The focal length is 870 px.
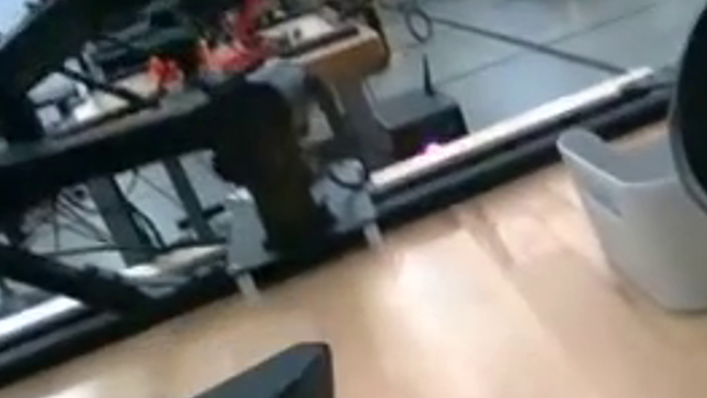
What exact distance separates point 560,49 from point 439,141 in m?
2.304

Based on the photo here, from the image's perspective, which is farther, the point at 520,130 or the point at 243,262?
the point at 520,130

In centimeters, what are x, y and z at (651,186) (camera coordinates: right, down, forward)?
(14.8, -0.7, 41.6)

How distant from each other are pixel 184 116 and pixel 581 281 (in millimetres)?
340

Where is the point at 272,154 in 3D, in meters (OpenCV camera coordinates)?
(-0.059, -0.034, 0.713)

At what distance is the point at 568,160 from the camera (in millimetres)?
510

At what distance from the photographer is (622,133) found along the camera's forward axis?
29.47 inches

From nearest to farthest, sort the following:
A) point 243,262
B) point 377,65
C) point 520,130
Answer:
1. point 243,262
2. point 520,130
3. point 377,65

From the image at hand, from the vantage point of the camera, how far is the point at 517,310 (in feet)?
1.713

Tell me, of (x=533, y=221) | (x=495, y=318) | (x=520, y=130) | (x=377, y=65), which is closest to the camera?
(x=495, y=318)

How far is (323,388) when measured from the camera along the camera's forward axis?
4.11 inches

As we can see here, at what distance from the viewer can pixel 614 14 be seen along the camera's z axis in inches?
193.53

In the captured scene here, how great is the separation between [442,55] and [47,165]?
196.64 inches

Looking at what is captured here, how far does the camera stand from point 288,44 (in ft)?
7.115

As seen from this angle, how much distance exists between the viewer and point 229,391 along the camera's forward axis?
93mm

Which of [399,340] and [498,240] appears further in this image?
[498,240]

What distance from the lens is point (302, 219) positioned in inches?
28.92

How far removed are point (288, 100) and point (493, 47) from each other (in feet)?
15.889

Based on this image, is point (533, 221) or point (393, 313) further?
point (533, 221)

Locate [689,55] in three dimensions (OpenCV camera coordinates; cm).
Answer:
(14.0, -6.1, 34.9)

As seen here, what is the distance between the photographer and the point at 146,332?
73.8cm

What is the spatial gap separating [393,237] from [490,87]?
408.9 cm

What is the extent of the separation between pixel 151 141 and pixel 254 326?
16.5cm
